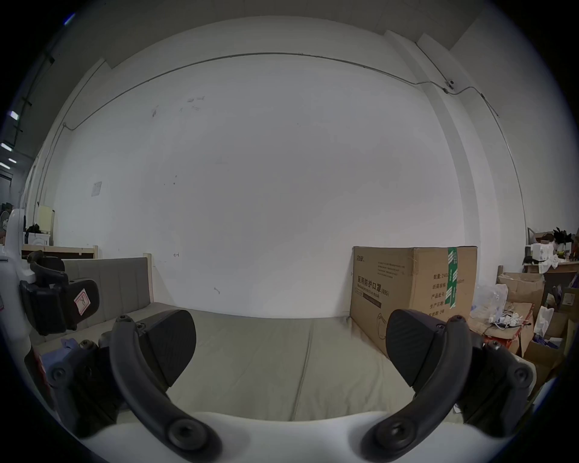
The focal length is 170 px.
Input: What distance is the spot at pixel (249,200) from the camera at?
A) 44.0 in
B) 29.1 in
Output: A
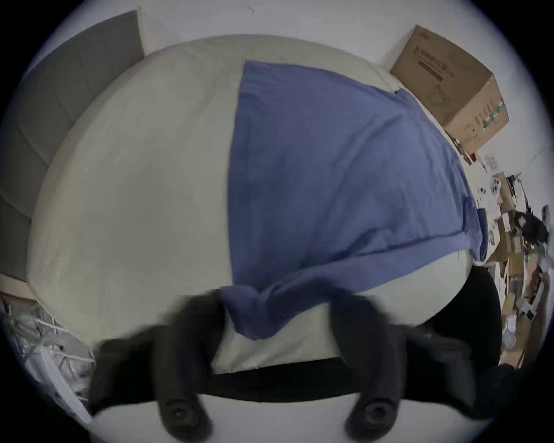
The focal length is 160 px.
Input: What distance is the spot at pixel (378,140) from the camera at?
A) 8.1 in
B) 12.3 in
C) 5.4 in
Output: A
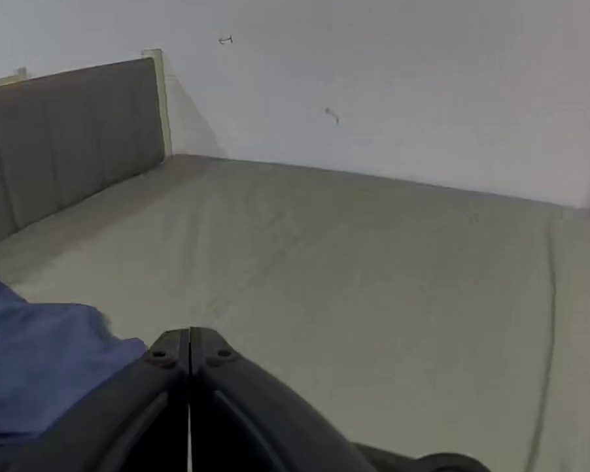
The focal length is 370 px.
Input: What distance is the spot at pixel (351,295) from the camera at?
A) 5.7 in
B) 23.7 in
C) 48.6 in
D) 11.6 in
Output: B
